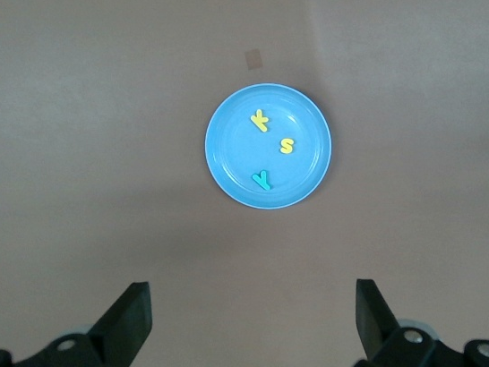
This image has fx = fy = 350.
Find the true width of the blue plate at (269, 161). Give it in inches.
The width of the blue plate at (269, 161) is 7.7 in.
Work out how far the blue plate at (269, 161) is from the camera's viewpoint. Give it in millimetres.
The blue plate at (269, 161) is at a depth of 564 mm.
